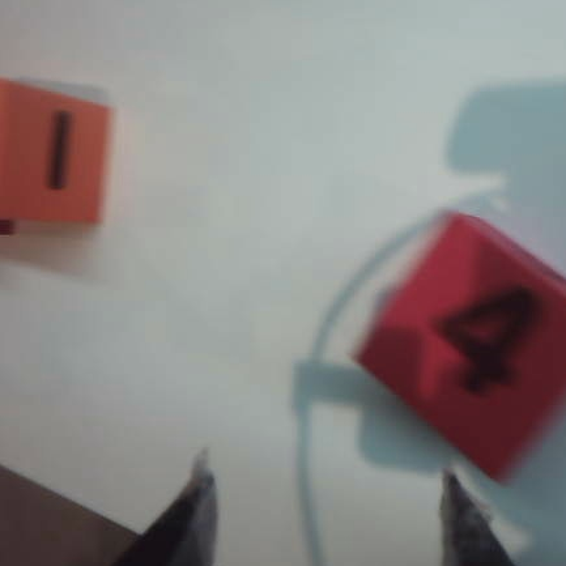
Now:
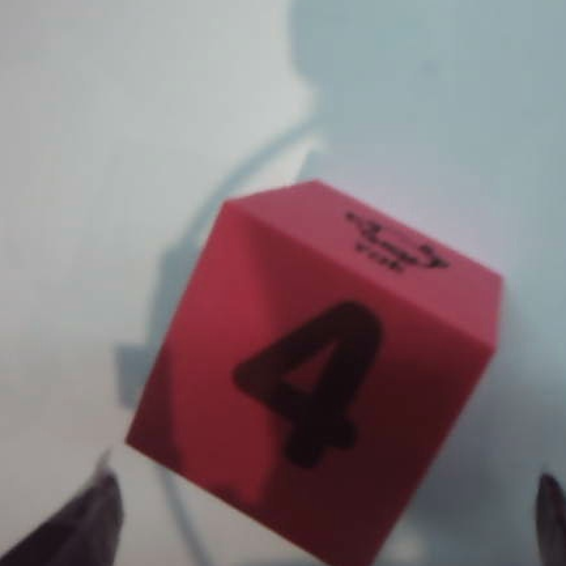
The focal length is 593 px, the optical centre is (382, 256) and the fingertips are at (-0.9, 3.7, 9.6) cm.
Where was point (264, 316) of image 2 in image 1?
[468, 290]
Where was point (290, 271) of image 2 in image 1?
[490, 264]
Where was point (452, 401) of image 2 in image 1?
out of view
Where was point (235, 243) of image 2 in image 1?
[459, 241]
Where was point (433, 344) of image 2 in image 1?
out of view
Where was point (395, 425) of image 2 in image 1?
[537, 373]
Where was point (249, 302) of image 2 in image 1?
[459, 280]
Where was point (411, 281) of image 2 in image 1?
[561, 284]
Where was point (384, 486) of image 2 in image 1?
[522, 413]
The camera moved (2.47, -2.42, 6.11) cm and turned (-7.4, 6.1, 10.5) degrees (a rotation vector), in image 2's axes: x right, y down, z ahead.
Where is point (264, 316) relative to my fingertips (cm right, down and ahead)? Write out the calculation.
In image 1: (468, 290)
Lens distortion: small
Corrected for the turn = (468, 290) rotated by (7.4, -6.1, -10.5) degrees = (402, 203)
Parallax in x = 402 - 264 = 138 px
Pixels from centre = 402 - 382 = 20 px
Depth = (focal length · move right - pixels from centre · move ahead) / parallax = (593 · 2.47 - 20 · 6.11) / 138 = (1464.71 - 122.2) / 138 = 1342.51 / 138 = 9.7 cm
Right of the camera = (x - centre x) · depth / focal length = (264 - 382) · 9.7 / 593 = -1.9 cm
Down from the camera = (y - centre y) · depth / focal length = (316 - 256) · 9.7 / 593 = 1.0 cm
Offset = (right, down, depth) - fingertips = (-1.9, 1.0, 9.7) - (-0.9, 3.7, 9.6) = (-1.0, -2.7, 0.1) cm
Would the fingertips close on that exact spot? no
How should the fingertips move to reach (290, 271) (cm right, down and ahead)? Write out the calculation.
In image 1: (490, 264)
Lens distortion: small
Corrected for the turn = (490, 264) rotated by (7.4, -6.1, -10.5) degrees = (419, 174)
Parallax in x = 419 - 290 = 129 px
Pixels from centre = 419 - 382 = 37 px
Depth = (focal length · move right - pixels from centre · move ahead) / parallax = (593 · 2.47 - 37 · 6.11) / 129 = (1464.71 - 226.07) / 129 = 1238.64 / 129 = 9.6 cm
Right of the camera = (x - centre x) · depth / focal length = (290 - 382) · 9.6 / 593 = -1.5 cm
Down from the camera = (y - centre y) · depth / focal length = (271 - 256) · 9.6 / 593 = 0.2 cm
Offset = (right, down, depth) - fingertips = (-1.5, 0.2, 9.6) - (-0.9, 3.7, 9.6) = (-0.6, -3.5, 0.0) cm
Would the fingertips close on that exact spot? no
